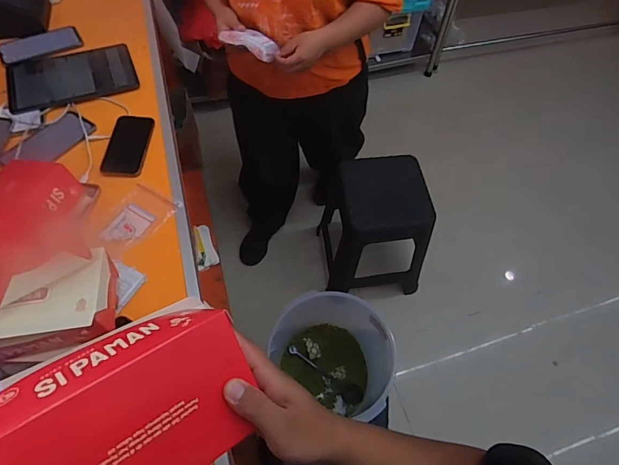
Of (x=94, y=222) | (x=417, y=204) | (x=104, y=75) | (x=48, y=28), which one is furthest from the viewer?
(x=417, y=204)

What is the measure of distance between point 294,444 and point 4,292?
1.206 ft

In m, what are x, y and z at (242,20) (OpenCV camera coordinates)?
(-0.147, -0.471, 0.923)

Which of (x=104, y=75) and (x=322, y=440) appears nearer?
(x=322, y=440)

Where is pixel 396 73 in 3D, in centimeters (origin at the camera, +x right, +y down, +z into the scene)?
(47.3, -85.8, 219.8)

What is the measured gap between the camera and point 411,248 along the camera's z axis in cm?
137.2

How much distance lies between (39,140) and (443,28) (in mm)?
1804

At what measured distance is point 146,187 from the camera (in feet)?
2.566

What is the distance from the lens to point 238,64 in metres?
1.070

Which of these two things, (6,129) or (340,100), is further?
(340,100)

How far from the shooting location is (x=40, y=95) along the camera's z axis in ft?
2.893

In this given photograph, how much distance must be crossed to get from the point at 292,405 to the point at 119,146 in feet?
2.167

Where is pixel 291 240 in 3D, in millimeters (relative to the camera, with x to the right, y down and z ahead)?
(-69, 32, 1674)

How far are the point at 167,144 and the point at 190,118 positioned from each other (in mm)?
719

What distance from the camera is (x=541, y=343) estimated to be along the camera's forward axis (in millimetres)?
1461

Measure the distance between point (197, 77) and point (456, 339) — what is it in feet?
5.027

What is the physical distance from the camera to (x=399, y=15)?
185.0 centimetres

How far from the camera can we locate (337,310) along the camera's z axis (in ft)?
3.065

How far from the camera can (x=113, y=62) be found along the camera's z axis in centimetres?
93.5

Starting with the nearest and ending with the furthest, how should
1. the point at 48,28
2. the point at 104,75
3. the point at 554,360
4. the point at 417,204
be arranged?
the point at 104,75, the point at 48,28, the point at 417,204, the point at 554,360

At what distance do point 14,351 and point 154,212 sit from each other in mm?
302

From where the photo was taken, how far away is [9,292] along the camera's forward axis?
0.483 m

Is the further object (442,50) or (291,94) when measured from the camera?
(442,50)
